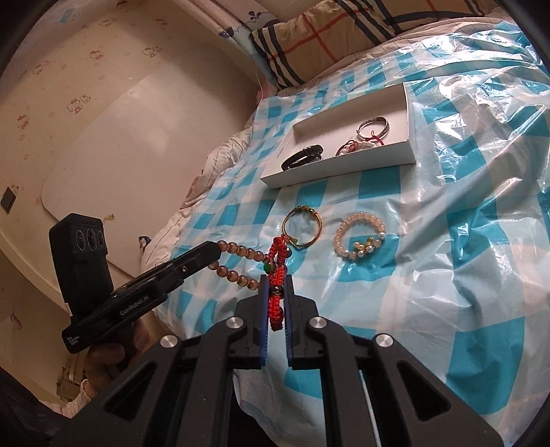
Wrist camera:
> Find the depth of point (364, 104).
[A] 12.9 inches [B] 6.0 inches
A
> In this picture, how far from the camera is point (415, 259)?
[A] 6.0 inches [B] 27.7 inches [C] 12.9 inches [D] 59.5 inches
A
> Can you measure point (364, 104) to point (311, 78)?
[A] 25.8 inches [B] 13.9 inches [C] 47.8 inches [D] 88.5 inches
A
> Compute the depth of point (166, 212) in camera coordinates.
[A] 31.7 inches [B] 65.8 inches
A
